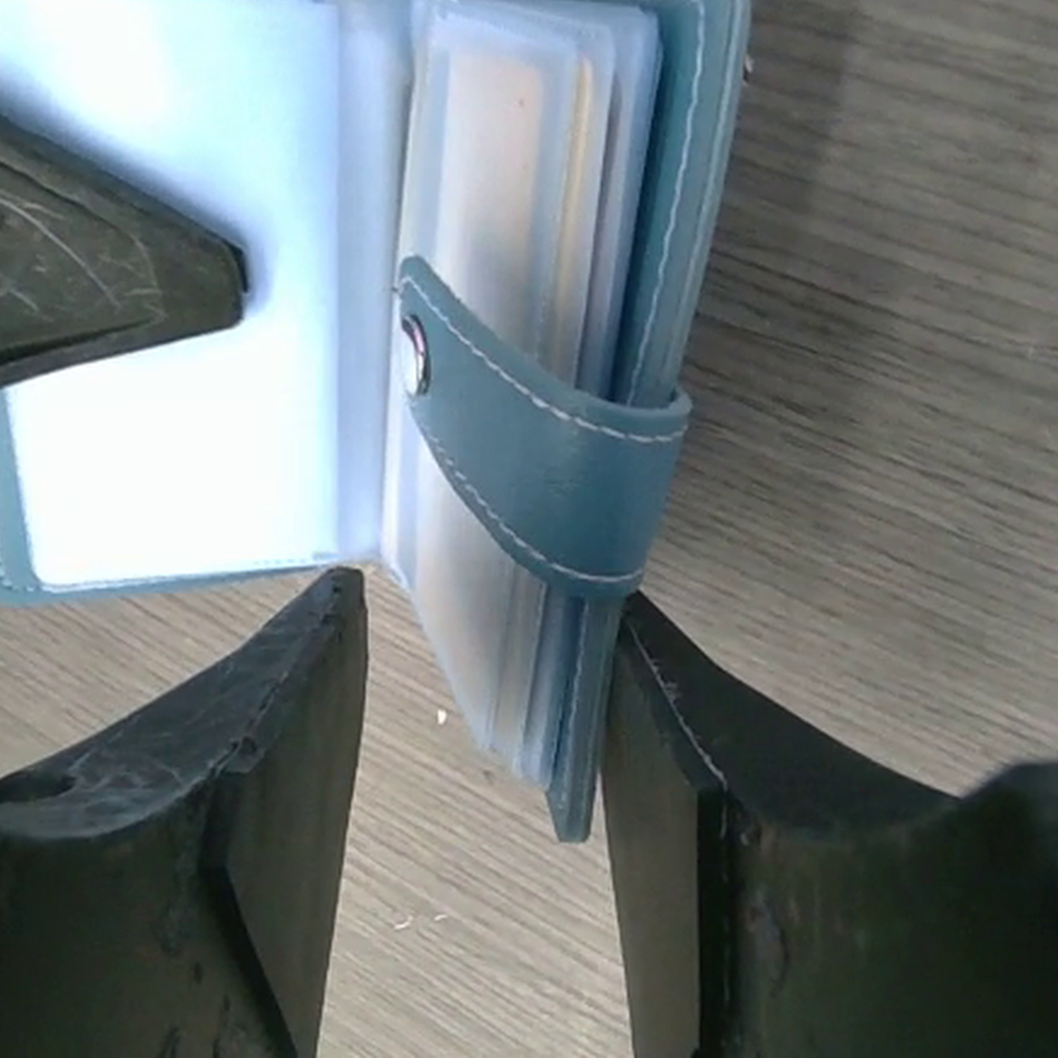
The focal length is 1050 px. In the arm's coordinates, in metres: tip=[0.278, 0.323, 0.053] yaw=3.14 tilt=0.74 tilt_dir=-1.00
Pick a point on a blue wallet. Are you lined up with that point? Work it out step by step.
Blue wallet: pixel (424, 427)
Going straight down, the gripper lands at: (475, 598)
Offset right in the image ≈ -0.002 m
Offset up in the image ≈ 0.026 m
Image right, in the arm's axes = (cos(yaw), sin(yaw)) = (cos(3.14), sin(3.14)) = (-1.000, 0.002)
Image up, in the arm's axes = (-sin(yaw), cos(yaw)) = (-0.002, -1.000)
Move = offset right * image right + offset up * image up = -0.002 * (-1.000, 0.002) + 0.026 * (-0.002, -1.000) = (0.002, -0.026) m
Target = tip + move = (0.278, 0.323) + (0.002, -0.026) = (0.280, 0.297) m
Distance to move = sqrt(0.002^2 + (-0.026)^2) = 0.026 m
Lined up (within 0.02 m)? 0.026 >= 0.02, so no
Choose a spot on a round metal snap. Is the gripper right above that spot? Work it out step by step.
Round metal snap: pixel (410, 320)
Going straight down, the gripper lands at: (475, 598)
Offset right in the image ≈ -0.005 m
Offset up in the image ≈ 0.040 m
Image right, in the arm's axes = (cos(yaw), sin(yaw)) = (cos(3.14), sin(3.14)) = (-1.000, 0.002)
Image up, in the arm's axes = (-sin(yaw), cos(yaw)) = (-0.002, -1.000)
Move = offset right * image right + offset up * image up = -0.005 * (-1.000, 0.002) + 0.040 * (-0.002, -1.000) = (0.005, -0.040) m
Target = tip + move = (0.278, 0.323) + (0.005, -0.040) = (0.283, 0.283) m
Distance to move = sqrt(0.005^2 + (-0.040)^2) = 0.040 m
Lined up (within 0.02 m)? 0.040 >= 0.02, so no
